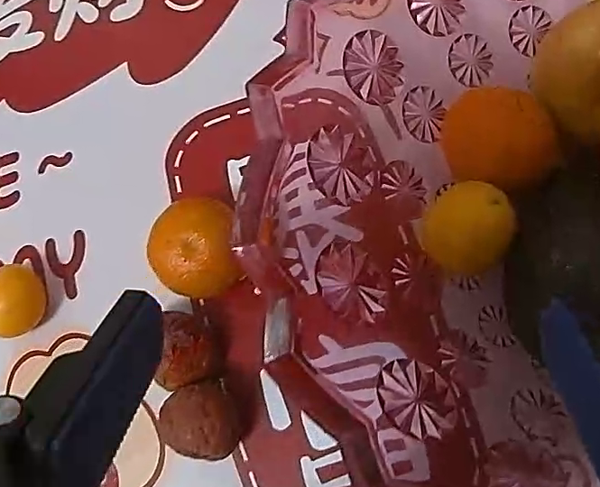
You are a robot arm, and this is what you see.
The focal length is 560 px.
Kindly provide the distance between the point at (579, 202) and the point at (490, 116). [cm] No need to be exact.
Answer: 4
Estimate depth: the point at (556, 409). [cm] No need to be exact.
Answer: 17
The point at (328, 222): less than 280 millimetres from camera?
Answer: Yes.
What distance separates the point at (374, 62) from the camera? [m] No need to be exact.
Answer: 0.20
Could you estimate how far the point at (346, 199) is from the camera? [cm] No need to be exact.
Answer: 19
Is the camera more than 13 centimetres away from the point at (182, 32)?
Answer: Yes.
